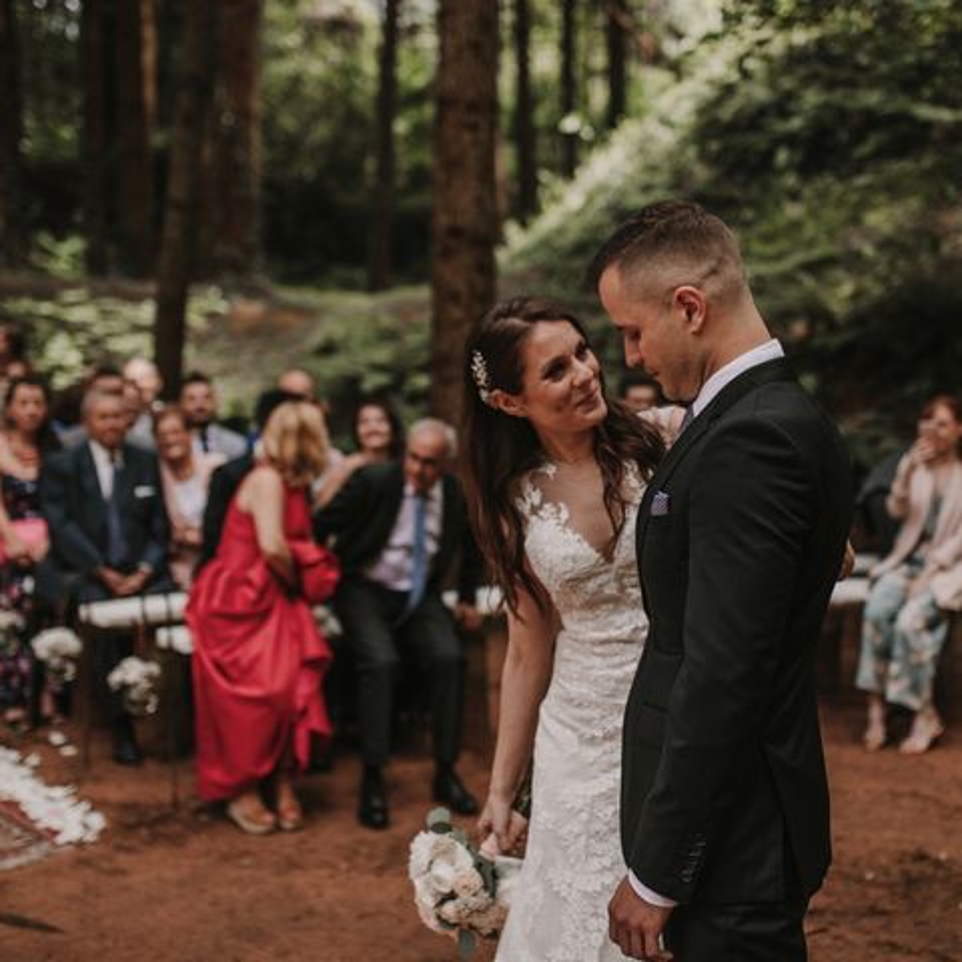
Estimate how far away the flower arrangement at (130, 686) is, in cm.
631.6
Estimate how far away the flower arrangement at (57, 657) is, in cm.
663.1
